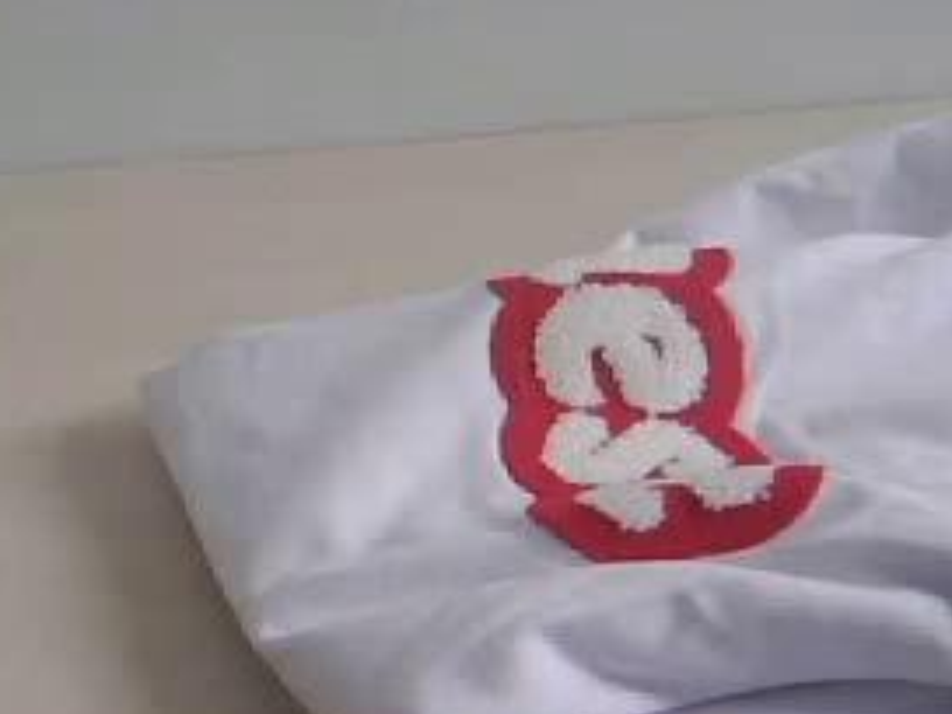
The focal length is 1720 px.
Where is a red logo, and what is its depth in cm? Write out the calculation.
Location: (621, 362)
Endpoints: (502, 440), (742, 387)
Apparent size = √((742 - 502)² + (440 - 387)²) = 246 px
True size ≈ 6.8 cm
Distance from the camera = focal length × true size / apparent size = 1720 × 6.8 / 246 = 47.5 cm
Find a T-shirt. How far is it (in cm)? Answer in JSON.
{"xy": [908, 456], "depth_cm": 43.1}
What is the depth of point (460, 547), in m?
0.404
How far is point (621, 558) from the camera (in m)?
0.383
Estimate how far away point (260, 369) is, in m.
0.474
